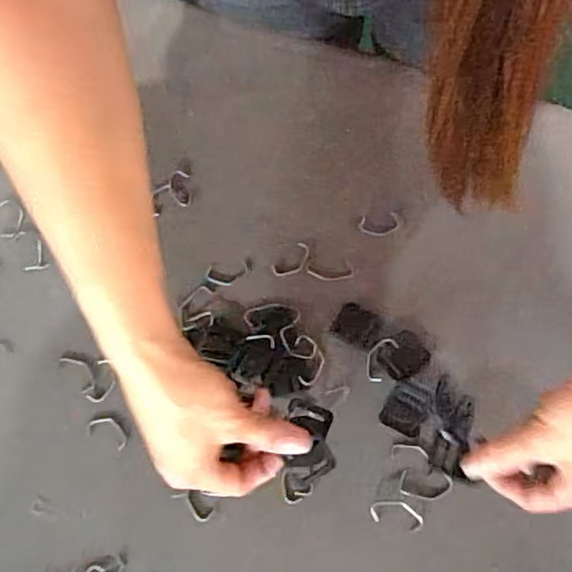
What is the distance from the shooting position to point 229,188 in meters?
0.51

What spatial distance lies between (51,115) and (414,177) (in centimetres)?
27.9

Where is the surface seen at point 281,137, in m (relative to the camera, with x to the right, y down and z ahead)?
(0.000, -0.128, 0.514)

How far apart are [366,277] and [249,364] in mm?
111

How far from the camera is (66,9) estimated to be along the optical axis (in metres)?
0.28

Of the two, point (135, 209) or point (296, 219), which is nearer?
point (135, 209)

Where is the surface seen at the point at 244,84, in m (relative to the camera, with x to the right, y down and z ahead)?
(-0.033, -0.180, 0.541)

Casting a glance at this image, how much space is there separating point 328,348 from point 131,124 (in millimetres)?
211

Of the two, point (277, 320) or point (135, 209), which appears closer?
point (135, 209)

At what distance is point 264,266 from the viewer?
1.570ft

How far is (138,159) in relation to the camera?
32.3cm

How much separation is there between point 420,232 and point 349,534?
0.23 metres

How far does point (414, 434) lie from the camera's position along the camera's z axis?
0.41 m

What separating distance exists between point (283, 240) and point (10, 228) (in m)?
0.22

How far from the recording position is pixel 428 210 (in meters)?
0.47

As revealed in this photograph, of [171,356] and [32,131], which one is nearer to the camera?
[32,131]

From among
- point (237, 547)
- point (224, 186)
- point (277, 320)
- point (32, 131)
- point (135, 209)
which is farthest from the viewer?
point (224, 186)

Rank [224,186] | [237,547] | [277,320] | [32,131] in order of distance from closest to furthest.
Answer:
[32,131] < [237,547] < [277,320] < [224,186]

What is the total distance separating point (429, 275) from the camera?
0.45 m

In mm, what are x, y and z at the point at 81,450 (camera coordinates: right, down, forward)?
(-142, 117, 451)

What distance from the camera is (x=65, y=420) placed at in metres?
0.46

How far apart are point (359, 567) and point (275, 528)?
63 millimetres

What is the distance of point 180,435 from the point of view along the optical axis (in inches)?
13.29
